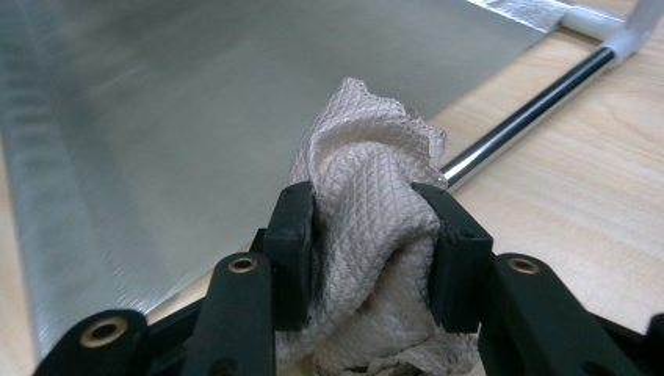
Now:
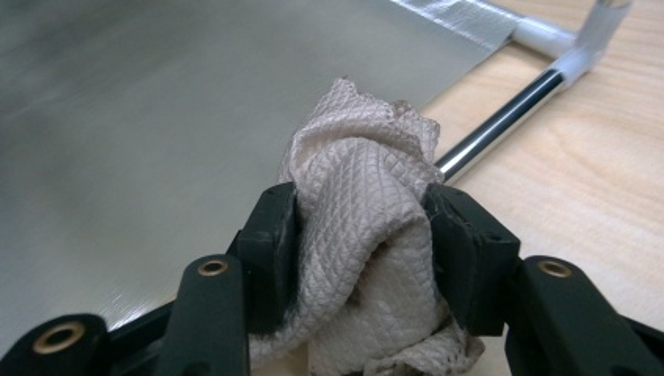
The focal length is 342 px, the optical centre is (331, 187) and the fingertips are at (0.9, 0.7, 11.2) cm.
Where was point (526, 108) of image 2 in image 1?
[576, 84]
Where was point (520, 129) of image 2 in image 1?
[573, 101]
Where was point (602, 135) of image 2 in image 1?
[651, 107]
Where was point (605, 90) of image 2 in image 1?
[652, 69]
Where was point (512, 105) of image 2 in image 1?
[561, 83]
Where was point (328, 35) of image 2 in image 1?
[386, 20]
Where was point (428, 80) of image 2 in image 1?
[483, 60]
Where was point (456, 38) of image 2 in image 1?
[508, 23]
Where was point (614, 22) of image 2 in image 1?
[663, 5]
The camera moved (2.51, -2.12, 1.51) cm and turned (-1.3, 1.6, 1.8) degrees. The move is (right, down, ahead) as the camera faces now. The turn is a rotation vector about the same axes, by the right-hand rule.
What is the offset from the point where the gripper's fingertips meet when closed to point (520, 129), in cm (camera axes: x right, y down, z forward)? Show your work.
In image 1: (573, 101)
Lens distortion: small
With the camera's turn undone = (573, 101) rotated by (1.3, -1.6, -1.8) degrees = (557, 87)
Parallax in y = 87 - 129 = -42 px
Pixels from centre = 87 - 187 = -100 px
Depth = (focal length * move down - pixels from centre * move ahead) / parallax = (342 * (-2.12) - (-100) * 1.51) / (-42) = (-725.04 - (-151)) / (-42) = -574.04 / (-42) = 13.7 cm
Right of the camera = (x - centre x) * depth / focal length = (520 - 331) * 13.7 / 342 = 7.6 cm
Down from the camera = (y - centre y) * depth / focal length = (129 - 187) * 13.7 / 342 = -2.3 cm
From the fingertips = (right, down, depth) - fingertips = (7.6, -2.3, 13.7) - (0.9, 0.7, 11.2) = (6.7, -3.0, 2.5) cm
Between the fingers? no
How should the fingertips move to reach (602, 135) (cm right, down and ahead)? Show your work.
In image 1: (651, 107)
Lens distortion: small
With the camera's turn undone = (651, 107) rotated by (1.3, -1.6, -1.8) degrees = (633, 91)
Parallax in y = 91 - 135 = -44 px
Pixels from centre = 91 - 187 = -96 px
Depth = (focal length * move down - pixels from centre * move ahead) / parallax = (342 * (-2.12) - (-96) * 1.51) / (-44) = (-725.04 - (-144.96)) / (-44) = -580.08 / (-44) = 13.2 cm
Right of the camera = (x - centre x) * depth / focal length = (602 - 331) * 13.2 / 342 = 10.5 cm
Down from the camera = (y - centre y) * depth / focal length = (135 - 187) * 13.2 / 342 = -2.0 cm
From the fingertips = (right, down, depth) - fingertips = (10.5, -2.0, 13.2) - (0.9, 0.7, 11.2) = (9.6, -2.7, 2.0) cm
Between the fingers? no
